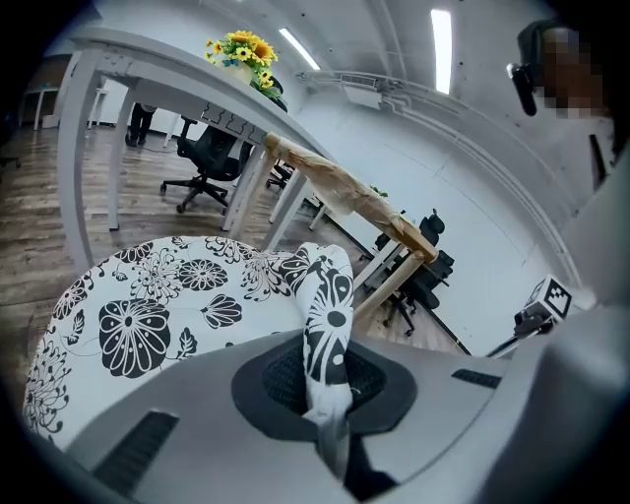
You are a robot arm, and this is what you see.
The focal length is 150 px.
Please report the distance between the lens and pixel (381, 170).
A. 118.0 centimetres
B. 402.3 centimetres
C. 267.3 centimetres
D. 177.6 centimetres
C. 267.3 centimetres

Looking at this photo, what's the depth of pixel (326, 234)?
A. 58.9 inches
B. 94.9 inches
B. 94.9 inches

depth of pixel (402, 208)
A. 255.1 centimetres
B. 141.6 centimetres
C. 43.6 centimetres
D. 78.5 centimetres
A. 255.1 centimetres

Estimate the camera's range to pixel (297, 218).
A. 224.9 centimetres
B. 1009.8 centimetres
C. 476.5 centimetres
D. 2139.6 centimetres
A. 224.9 centimetres

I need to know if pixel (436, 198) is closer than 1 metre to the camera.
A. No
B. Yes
A. No

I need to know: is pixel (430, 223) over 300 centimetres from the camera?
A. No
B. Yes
A. No

